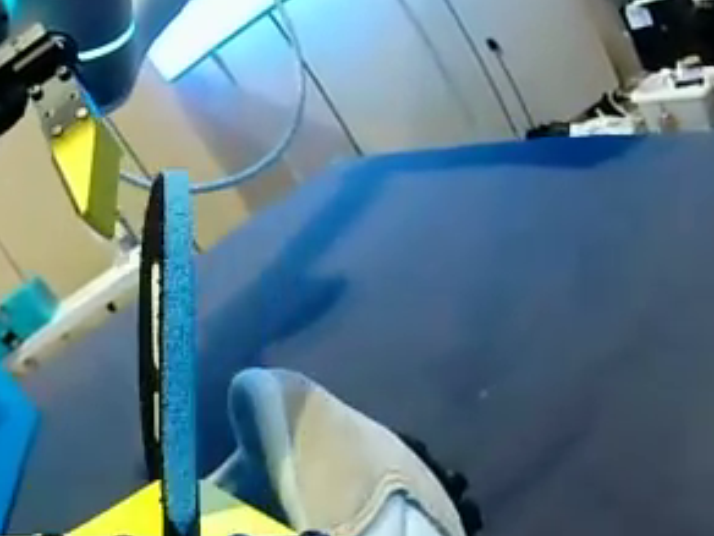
### From the camera's point of view, is pixel 77,277 or pixel 272,250 farther away?
Options: pixel 272,250 | pixel 77,277
pixel 77,277

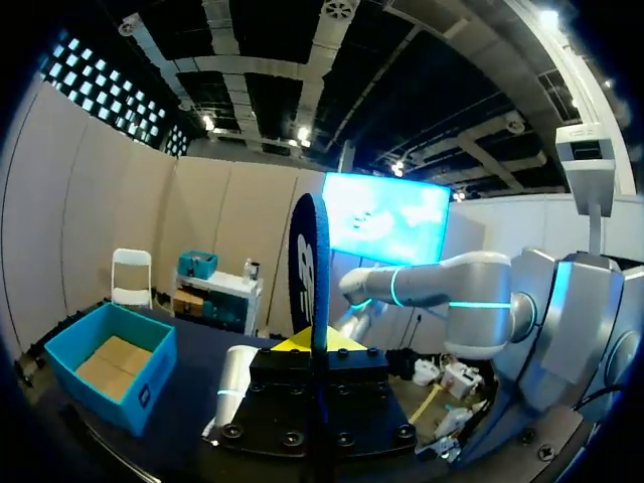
### From the camera's point of view, is pixel 457,90 or pixel 200,209 farther away?
Options: pixel 200,209 | pixel 457,90
pixel 457,90

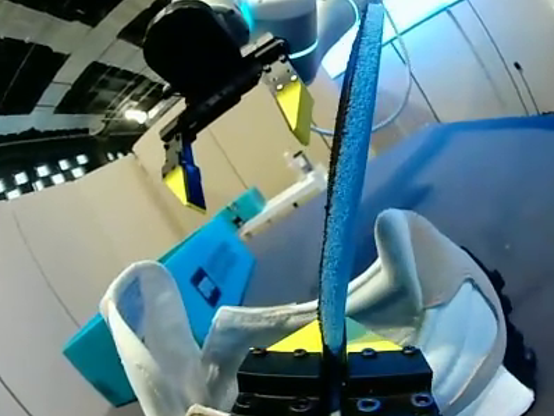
### From the camera's point of view, is pixel 134,220 or pixel 475,130 farther away?
Options: pixel 134,220 | pixel 475,130
pixel 134,220

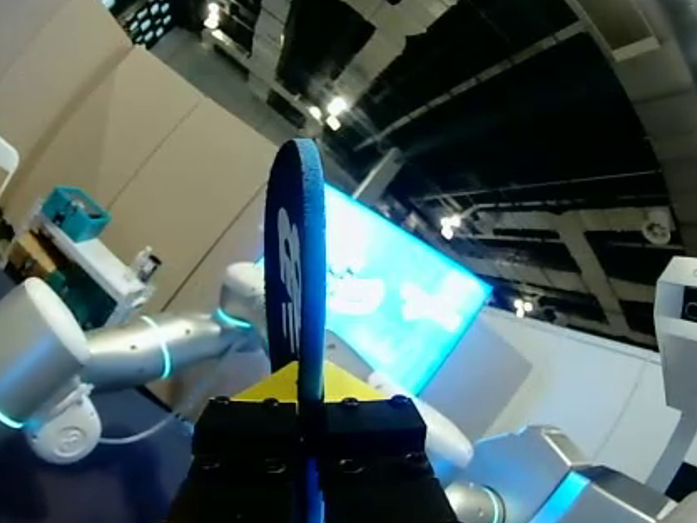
### From the camera's point of view, is pixel 363,221 or pixel 136,470 farther away?
Options: pixel 363,221 | pixel 136,470
pixel 363,221

